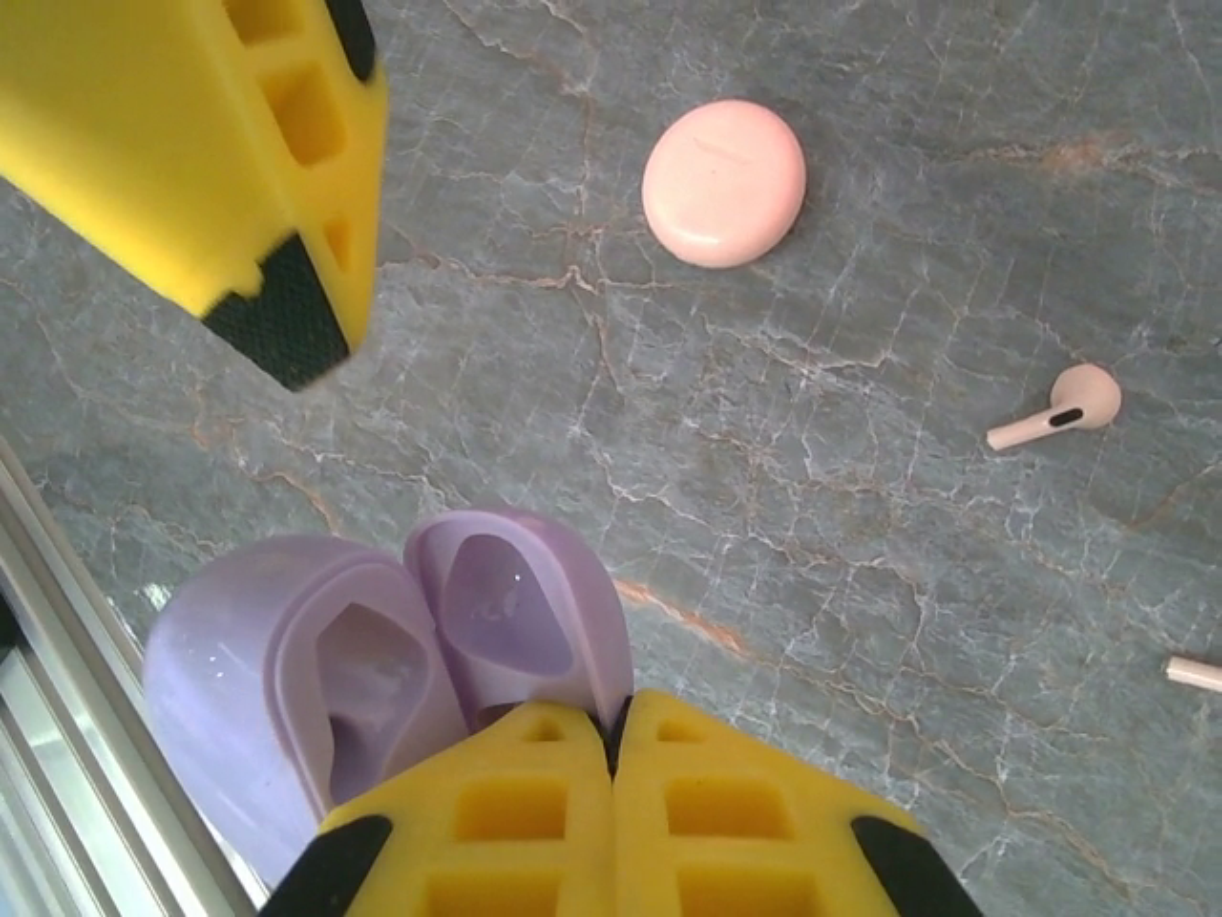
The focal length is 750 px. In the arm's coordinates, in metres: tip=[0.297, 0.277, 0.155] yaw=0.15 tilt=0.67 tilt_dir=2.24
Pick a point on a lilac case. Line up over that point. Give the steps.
Lilac case: at (287, 669)
Where the gripper would land: (789, 619)
Error right in the picture: about -0.017 m
Error up in the picture: about 0.013 m (as if seen from straight overhead; perspective puts the point's pixel below the landing spot)
Picture right, in the arm's axes = (cos(yaw), sin(yaw)) = (cos(0.15), sin(0.15)) = (0.989, 0.149)
Picture up, in the arm's axes = (-sin(yaw), cos(yaw)) = (-0.149, 0.989)
Move = error right * picture right + error up * picture up = -0.017 * (0.989, 0.149) + 0.013 * (-0.149, 0.989) = (-0.019, 0.010) m
Goal = tip + move = (0.297, 0.277) + (-0.019, 0.010) = (0.278, 0.287) m
Length of the move = sqrt((-0.019)^2 + 0.010^2) = 0.021 m
Already lined up (within 0.02 m)? 0.021 >= 0.02, so no
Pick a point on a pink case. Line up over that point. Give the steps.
Pink case: at (724, 182)
Where the gripper would land: (789, 619)
Error right in the picture: about -0.011 m
Error up in the picture: about 0.127 m
Picture right, in the arm's axes = (cos(yaw), sin(yaw)) = (cos(0.15), sin(0.15)) = (0.989, 0.149)
Picture up, in the arm's axes = (-sin(yaw), cos(yaw)) = (-0.149, 0.989)
Move = error right * picture right + error up * picture up = -0.011 * (0.989, 0.149) + 0.127 * (-0.149, 0.989) = (-0.030, 0.124) m
Goal = tip + move = (0.297, 0.277) + (-0.030, 0.124) = (0.267, 0.401) m
Length of the move = sqrt((-0.030)^2 + 0.124^2) = 0.128 m
Already lined up (within 0.02 m)? 0.128 >= 0.02, so no
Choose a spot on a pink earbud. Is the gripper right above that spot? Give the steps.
Pink earbud: at (1060, 407)
Where the gripper would land: (789, 619)
Error right in the picture: about 0.072 m
Error up in the picture: about 0.057 m
Picture right, in the arm's axes = (cos(yaw), sin(yaw)) = (cos(0.15), sin(0.15)) = (0.989, 0.149)
Picture up, in the arm's axes = (-sin(yaw), cos(yaw)) = (-0.149, 0.989)
Move = error right * picture right + error up * picture up = 0.072 * (0.989, 0.149) + 0.057 * (-0.149, 0.989) = (0.063, 0.067) m
Goal = tip + move = (0.297, 0.277) + (0.063, 0.067) = (0.360, 0.344) m
Length of the move = sqrt(0.063^2 + 0.067^2) = 0.092 m
Lined up (within 0.02 m)? 0.092 >= 0.02, so no
